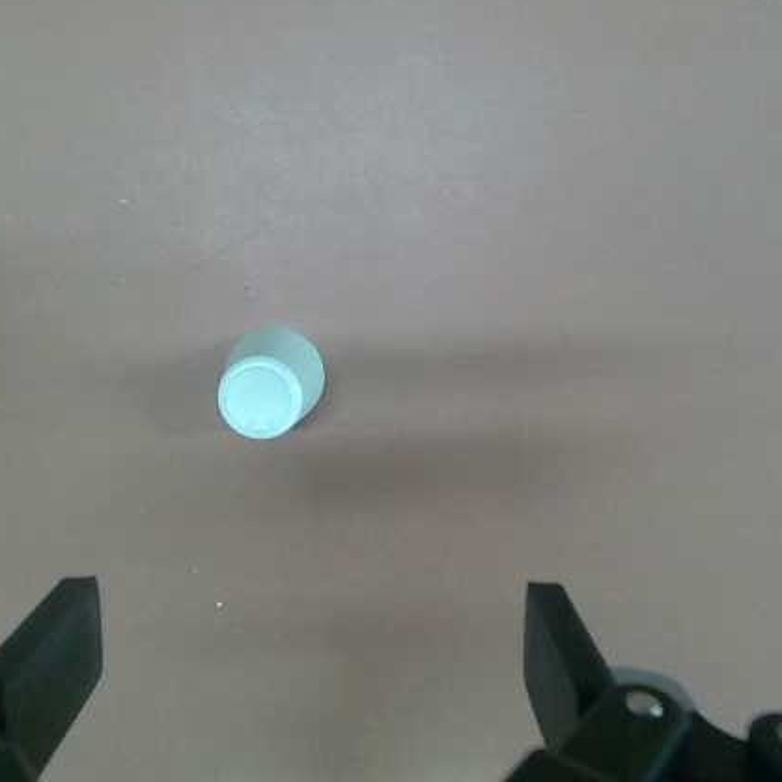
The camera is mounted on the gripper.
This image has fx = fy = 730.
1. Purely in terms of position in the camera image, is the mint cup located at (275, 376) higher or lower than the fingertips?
higher
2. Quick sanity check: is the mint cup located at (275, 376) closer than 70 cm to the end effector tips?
yep
